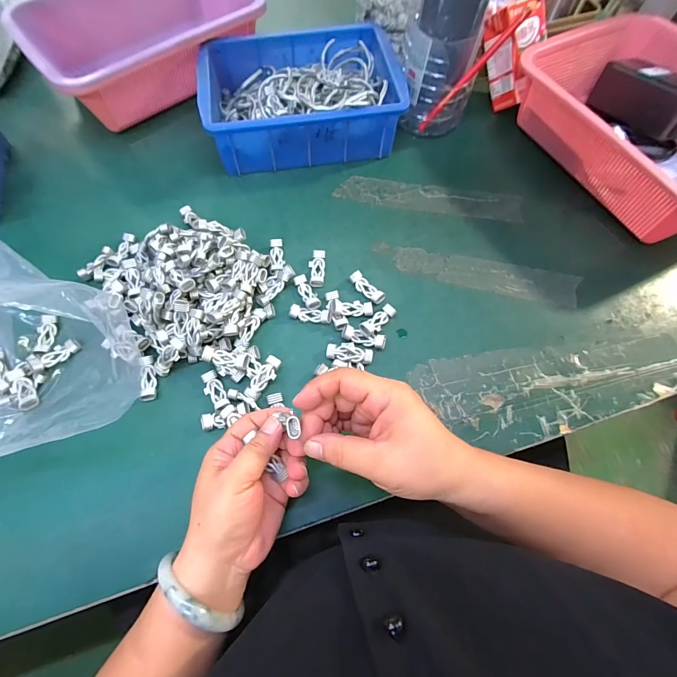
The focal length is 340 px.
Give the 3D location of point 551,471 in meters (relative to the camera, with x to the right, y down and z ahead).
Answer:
(0.156, 0.098, 0.261)

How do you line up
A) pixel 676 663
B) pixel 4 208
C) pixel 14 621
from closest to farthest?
pixel 676 663 → pixel 14 621 → pixel 4 208

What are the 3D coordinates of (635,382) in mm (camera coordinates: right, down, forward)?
(292, 44, 357)

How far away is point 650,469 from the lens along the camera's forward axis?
3.350ft

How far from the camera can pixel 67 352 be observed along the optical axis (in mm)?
335

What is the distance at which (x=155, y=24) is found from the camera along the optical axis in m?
0.553

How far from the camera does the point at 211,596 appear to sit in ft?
0.708

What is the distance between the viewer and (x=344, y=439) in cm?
22.8

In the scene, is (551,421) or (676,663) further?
(551,421)

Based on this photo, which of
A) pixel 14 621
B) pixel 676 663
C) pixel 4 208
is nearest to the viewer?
pixel 676 663

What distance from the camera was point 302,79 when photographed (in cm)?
42.4

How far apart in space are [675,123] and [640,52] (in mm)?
136

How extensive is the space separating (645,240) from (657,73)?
0.708 ft

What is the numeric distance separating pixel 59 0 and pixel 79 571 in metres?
0.707

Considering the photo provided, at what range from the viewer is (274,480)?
268 mm

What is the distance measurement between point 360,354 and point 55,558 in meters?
0.310

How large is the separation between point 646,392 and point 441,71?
421mm

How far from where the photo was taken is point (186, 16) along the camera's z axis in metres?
0.569

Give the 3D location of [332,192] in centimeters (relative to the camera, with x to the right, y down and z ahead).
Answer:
(-1.0, -18.7, 44.5)

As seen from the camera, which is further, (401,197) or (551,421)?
(401,197)

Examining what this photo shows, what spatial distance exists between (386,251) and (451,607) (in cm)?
33.3

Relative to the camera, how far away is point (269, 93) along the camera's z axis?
0.410 metres

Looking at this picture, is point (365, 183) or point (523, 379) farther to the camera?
point (365, 183)
